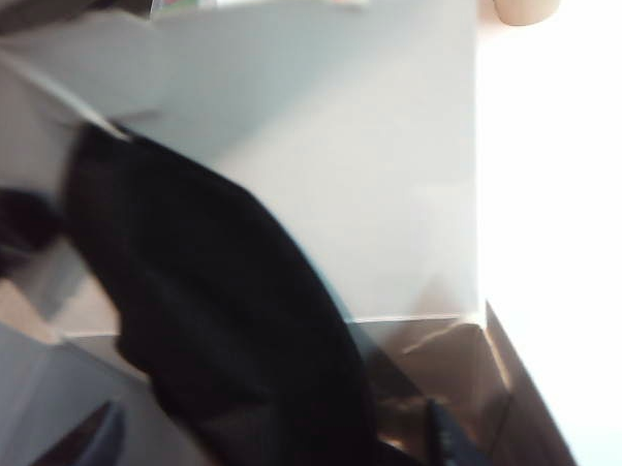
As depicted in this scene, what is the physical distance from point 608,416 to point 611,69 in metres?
0.263

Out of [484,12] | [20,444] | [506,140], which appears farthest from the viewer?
[484,12]

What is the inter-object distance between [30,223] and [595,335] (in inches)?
10.68

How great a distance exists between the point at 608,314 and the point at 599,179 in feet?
0.321

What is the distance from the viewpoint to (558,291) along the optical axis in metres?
0.277

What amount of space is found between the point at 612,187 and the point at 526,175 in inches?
2.07

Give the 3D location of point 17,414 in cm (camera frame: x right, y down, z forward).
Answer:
(-8.2, 5.1, 13.3)

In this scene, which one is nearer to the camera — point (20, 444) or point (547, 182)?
point (20, 444)

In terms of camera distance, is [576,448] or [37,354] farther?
[576,448]

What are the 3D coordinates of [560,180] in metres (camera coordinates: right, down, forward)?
(0.170, -0.036, 0.319)

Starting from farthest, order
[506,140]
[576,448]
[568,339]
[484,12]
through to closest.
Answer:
[484,12] > [506,140] > [568,339] > [576,448]

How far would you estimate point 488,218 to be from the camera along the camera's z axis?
323mm

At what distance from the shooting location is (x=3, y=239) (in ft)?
0.363

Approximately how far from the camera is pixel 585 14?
40.2 centimetres

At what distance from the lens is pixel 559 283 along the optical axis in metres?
0.280

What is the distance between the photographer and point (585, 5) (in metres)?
0.409

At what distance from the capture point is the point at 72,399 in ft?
0.487

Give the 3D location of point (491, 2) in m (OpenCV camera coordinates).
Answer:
(0.177, -0.227, 0.459)

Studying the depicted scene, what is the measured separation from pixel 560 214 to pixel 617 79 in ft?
0.435

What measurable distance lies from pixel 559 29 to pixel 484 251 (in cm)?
23.4

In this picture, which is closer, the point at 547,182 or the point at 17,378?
the point at 17,378

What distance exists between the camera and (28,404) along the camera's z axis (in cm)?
13.6

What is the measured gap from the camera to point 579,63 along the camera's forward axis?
373 mm
